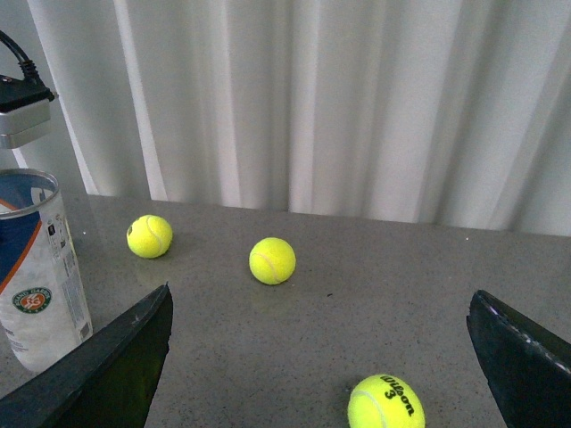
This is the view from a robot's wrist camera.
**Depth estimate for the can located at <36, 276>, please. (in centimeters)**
30.9 cm

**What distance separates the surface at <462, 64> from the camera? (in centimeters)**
55.0 cm

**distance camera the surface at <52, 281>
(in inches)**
12.6 in

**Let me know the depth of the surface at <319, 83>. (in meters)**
0.573 m

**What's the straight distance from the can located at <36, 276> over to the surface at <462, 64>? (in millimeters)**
623 mm

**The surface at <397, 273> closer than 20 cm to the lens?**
No

